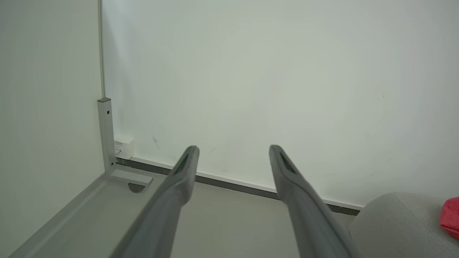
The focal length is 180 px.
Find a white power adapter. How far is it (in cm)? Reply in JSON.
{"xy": [123, 140], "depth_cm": 78.4}
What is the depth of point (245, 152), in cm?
80.1
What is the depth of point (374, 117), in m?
0.69
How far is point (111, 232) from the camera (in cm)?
57.3
